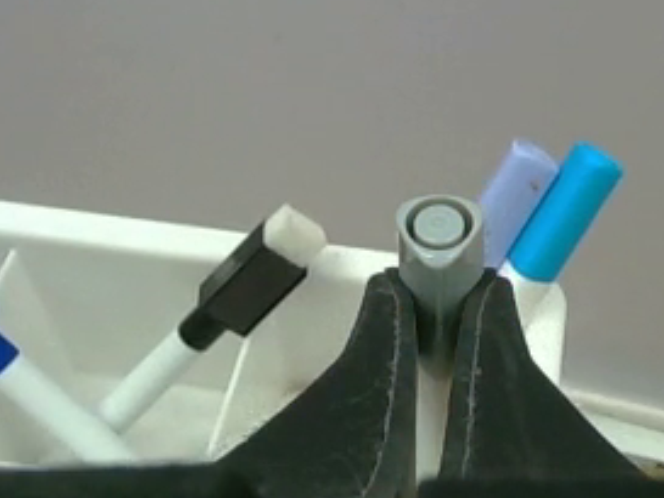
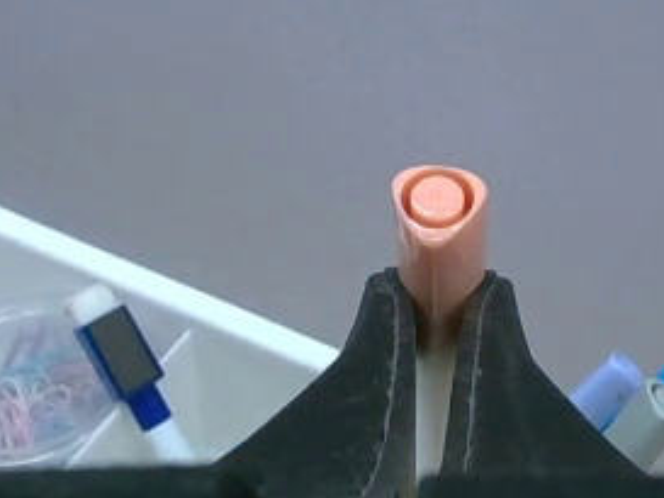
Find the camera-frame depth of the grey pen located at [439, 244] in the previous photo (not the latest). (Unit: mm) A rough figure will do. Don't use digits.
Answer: one hundred thirty millimetres
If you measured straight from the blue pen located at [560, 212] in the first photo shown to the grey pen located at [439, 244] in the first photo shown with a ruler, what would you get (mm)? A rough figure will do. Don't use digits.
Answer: seventy-eight millimetres
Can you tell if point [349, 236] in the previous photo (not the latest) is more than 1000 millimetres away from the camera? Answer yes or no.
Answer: no
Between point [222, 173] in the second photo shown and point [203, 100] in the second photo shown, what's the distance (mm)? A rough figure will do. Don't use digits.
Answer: forty-three millimetres
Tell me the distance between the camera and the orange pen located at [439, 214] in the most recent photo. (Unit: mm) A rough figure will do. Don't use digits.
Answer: one hundred twenty-one millimetres
